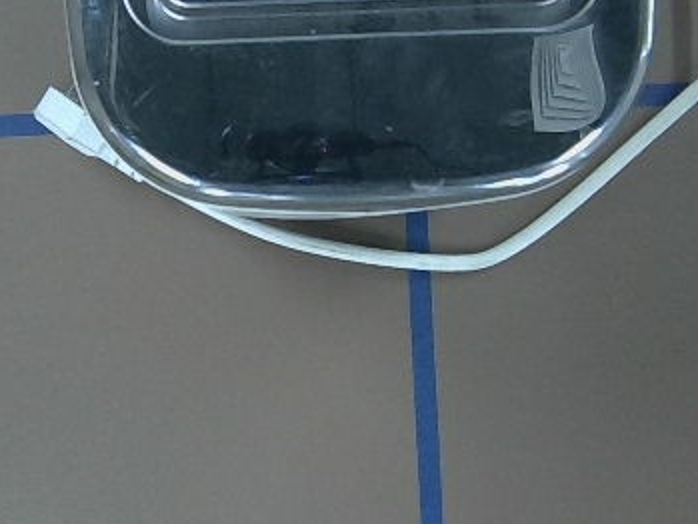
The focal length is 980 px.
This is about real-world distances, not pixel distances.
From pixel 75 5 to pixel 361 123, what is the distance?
0.252ft

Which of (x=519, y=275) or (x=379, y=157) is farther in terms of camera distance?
(x=519, y=275)

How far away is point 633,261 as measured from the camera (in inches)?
16.84

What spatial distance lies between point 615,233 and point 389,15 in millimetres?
226

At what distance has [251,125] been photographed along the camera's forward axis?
0.774 ft

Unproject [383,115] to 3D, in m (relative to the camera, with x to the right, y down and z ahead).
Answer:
(0.008, -0.036, 0.235)

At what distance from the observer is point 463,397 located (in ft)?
1.40

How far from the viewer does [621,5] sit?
0.24 m

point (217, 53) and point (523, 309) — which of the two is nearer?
point (217, 53)

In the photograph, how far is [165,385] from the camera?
42.4 centimetres

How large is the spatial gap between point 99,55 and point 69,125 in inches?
6.62

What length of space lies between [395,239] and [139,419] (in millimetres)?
135

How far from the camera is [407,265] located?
419mm

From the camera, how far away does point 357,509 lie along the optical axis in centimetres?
42.7

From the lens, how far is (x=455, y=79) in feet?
0.77

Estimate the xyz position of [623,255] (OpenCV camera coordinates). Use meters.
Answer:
(0.120, -0.003, 0.428)

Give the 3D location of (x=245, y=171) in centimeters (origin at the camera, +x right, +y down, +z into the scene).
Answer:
(-2.5, -2.2, 23.7)

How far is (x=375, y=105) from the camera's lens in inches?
9.25

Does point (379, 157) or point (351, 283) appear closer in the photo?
point (379, 157)

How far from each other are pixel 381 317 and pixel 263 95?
0.20 m

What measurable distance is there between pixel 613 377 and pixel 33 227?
0.26 m
